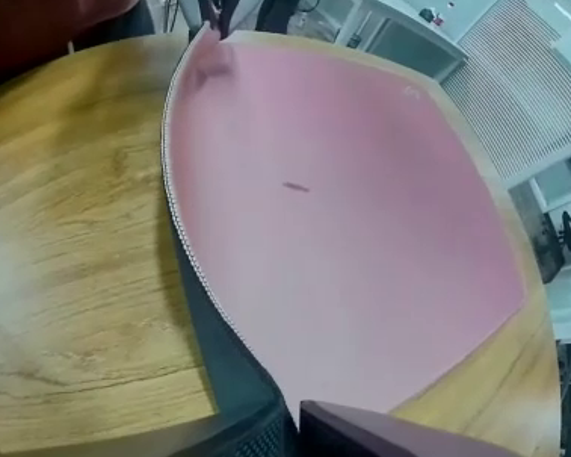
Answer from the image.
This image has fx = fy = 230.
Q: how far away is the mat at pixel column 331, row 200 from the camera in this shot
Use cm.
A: I'd estimate 19.9 cm.
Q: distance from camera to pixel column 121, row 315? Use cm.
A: 12.7 cm.
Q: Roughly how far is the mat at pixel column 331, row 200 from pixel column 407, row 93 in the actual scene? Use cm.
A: Looks like 30.1 cm.
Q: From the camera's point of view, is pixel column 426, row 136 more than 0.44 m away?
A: no
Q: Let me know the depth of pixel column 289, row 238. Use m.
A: It's 0.172 m away.
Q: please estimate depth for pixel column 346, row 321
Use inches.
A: Estimated at 6.2 in.
